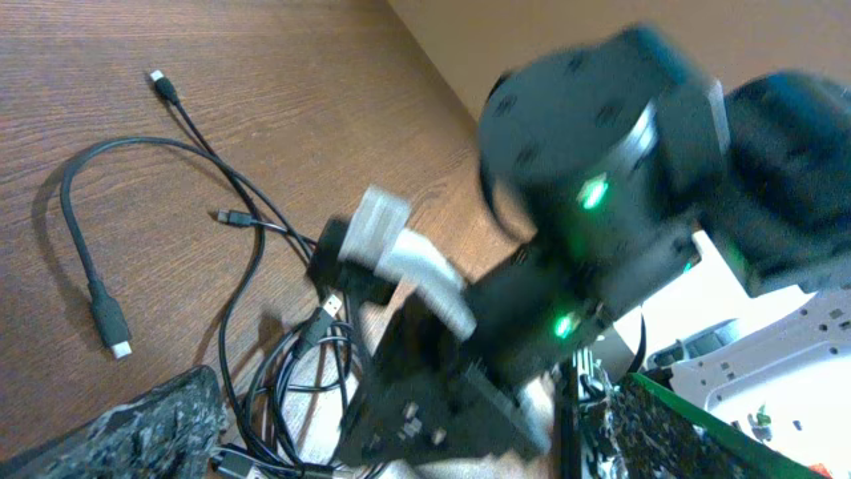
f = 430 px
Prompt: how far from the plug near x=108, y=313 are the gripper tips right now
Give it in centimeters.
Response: 20.6 cm

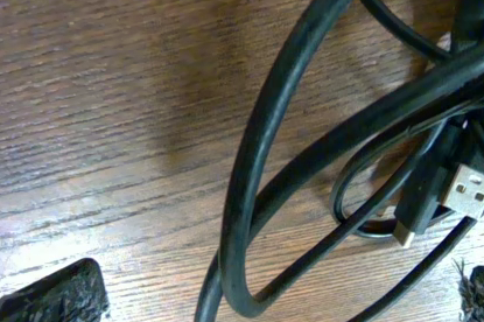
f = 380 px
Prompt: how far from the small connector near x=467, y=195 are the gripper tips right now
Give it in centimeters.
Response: 5.8 cm

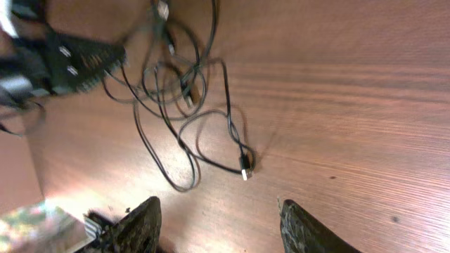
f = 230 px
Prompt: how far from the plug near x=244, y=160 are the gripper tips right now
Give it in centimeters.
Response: 20.3 cm

